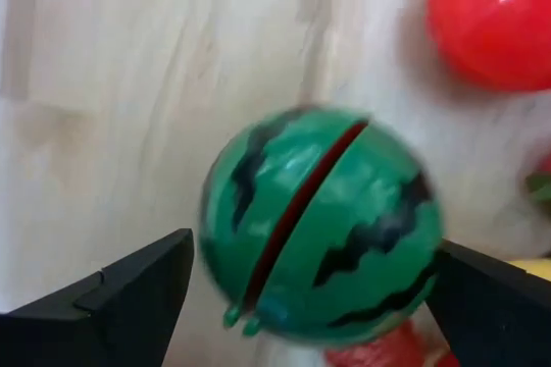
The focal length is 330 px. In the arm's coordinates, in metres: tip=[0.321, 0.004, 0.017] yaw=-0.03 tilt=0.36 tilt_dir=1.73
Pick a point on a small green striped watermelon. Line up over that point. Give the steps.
Small green striped watermelon: at (321, 224)
Going straight down, the gripper lands at: (303, 244)
Offset right in the image ≈ 0.004 m
Offset up in the image ≈ 0.012 m
Image right, in the arm's axes = (cos(yaw), sin(yaw)) = (cos(-0.03), sin(-0.03)) = (1.000, -0.030)
Image up, in the arm's axes = (-sin(yaw), cos(yaw)) = (0.030, 1.000)
Move = offset right * image right + offset up * image up = 0.004 * (1.000, -0.030) + 0.012 * (0.030, 1.000) = (0.004, 0.012) m
New position = tip + move = (0.321, 0.004) + (0.004, 0.012) = (0.325, 0.016) m
Distance to move = sqrt(0.004^2 + 0.012^2) = 0.013 m
Lined up before moving (within 0.02 m)? 0.013 < 0.02, so yes
